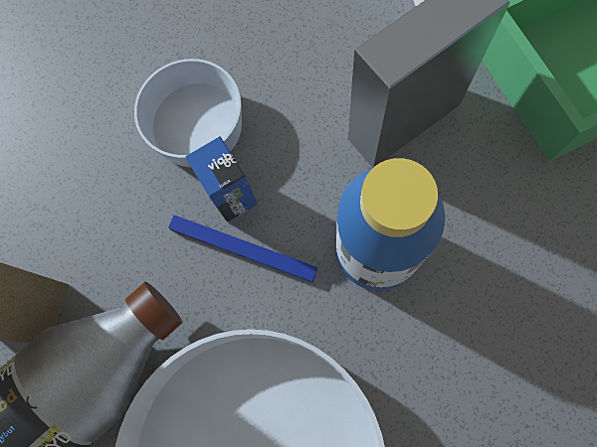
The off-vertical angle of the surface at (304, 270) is 89°.
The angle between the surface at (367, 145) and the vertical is 0°.
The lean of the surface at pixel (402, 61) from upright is 90°.
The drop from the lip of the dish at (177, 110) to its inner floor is 23 mm.
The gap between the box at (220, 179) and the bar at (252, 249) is 8 mm.
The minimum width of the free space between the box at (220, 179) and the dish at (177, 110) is 7 mm.
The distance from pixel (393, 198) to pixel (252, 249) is 124 mm.
